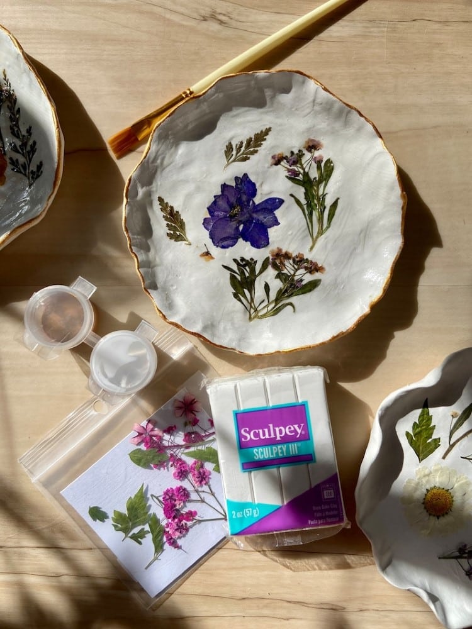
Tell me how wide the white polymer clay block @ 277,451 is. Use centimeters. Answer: Roughly 4.7 centimeters.
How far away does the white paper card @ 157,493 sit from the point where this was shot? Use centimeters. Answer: Roughly 33.7 centimeters.
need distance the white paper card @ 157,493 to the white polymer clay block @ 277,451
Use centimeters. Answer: I get 5.9 centimeters.
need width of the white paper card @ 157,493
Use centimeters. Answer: I'd estimate 6.5 centimeters.
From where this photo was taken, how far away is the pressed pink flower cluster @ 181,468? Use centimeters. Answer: The pressed pink flower cluster @ 181,468 sits about 33.7 centimeters away.
